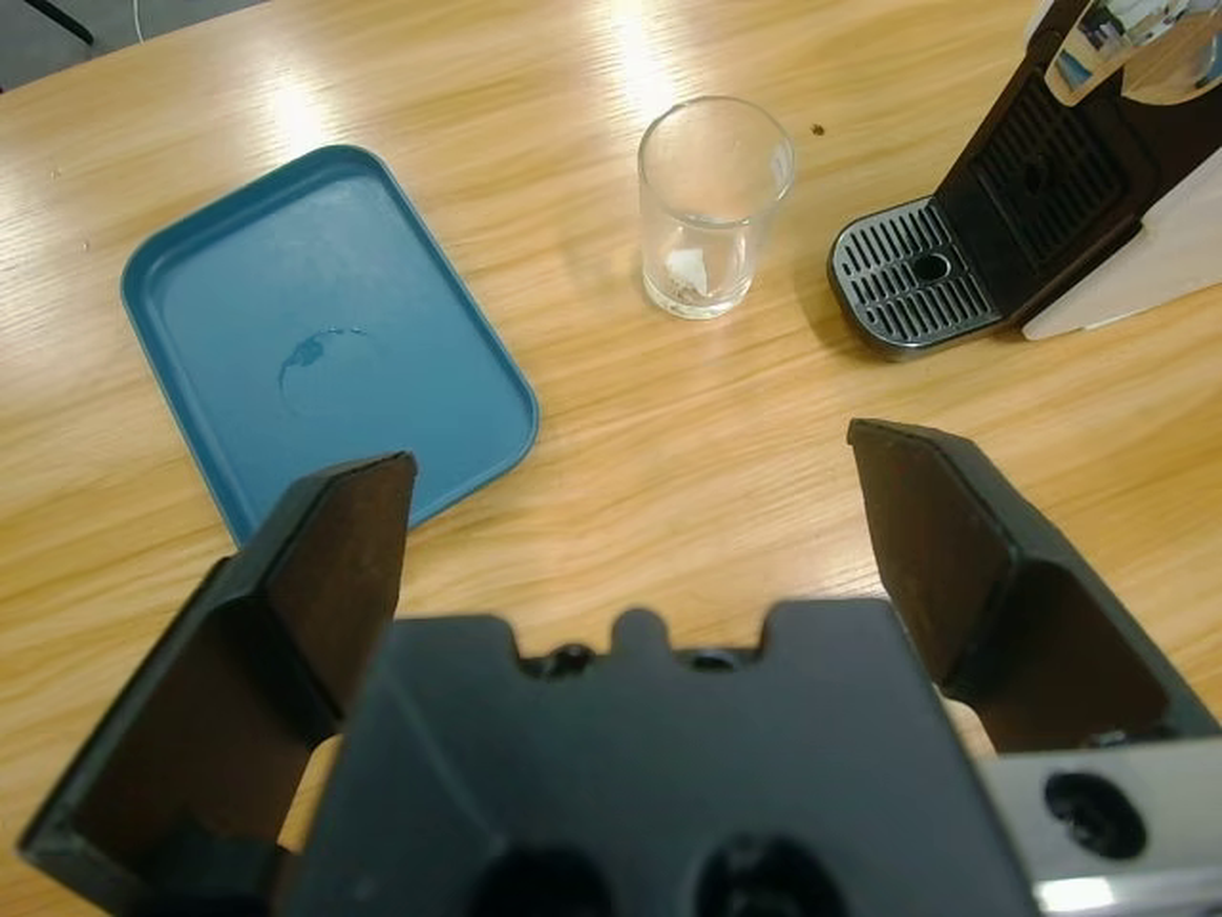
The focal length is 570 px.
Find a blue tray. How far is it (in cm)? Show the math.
Location: (312, 333)
Edge pixels: (183, 433), (463, 284)
Size in the image = √((463 - 183)² + (433 - 284)²) = 317 px
Physical size ≈ 17.3 cm
Distance from the camera = focal length × physical size / size in the image = 570 × 17.3 / 317 = 31.1 cm
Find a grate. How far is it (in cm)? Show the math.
Location: (909, 291)
Edge pixels: (867, 217), (941, 342)
Size in the image = √((941 - 867)² + (342 - 217)²) = 145 px
Physical size ≈ 8.2 cm
Distance from the camera = focal length × physical size / size in the image = 570 × 8.2 / 145 = 32.2 cm
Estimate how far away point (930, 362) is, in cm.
32.5
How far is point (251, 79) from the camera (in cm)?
37.1
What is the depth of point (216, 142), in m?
0.359
